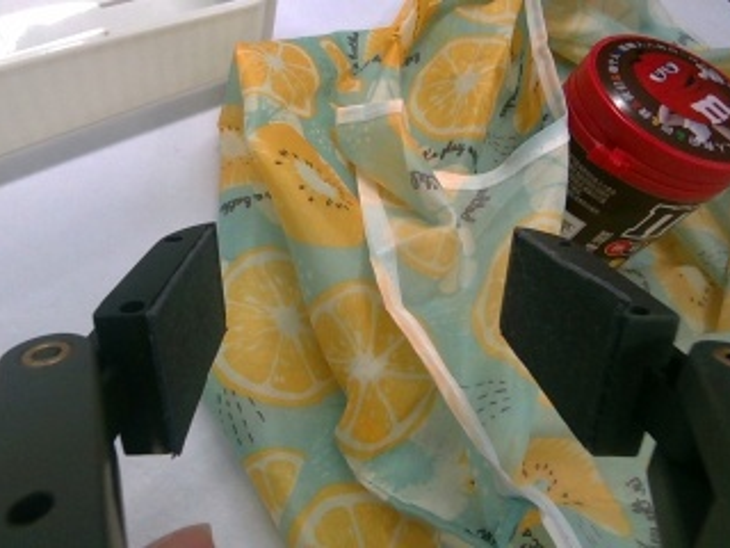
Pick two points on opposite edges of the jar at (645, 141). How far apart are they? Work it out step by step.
Actual size ≈ 6.2 cm
Endpoints: (589, 50), (687, 210)
Apparent size = √((687 - 589)² + (210 - 50)²) = 188 px
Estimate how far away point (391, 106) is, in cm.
16.9
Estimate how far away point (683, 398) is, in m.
0.067
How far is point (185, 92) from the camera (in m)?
0.218
